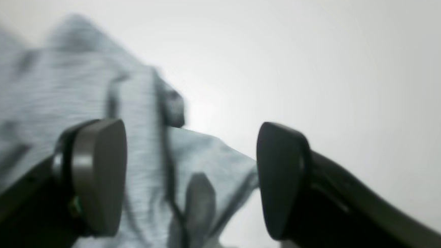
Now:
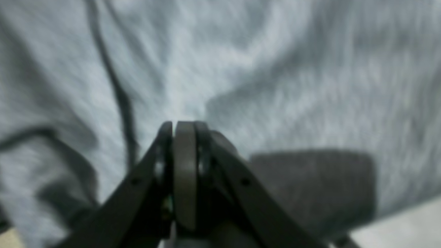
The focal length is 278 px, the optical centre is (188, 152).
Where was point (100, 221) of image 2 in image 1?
on the gripper
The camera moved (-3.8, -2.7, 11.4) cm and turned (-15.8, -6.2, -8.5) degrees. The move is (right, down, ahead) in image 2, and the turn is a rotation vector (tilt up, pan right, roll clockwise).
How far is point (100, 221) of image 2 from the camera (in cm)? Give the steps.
Match in image 1: it moves with the camera, so can't triangulate
Estimated depth ≈ 6.8 cm
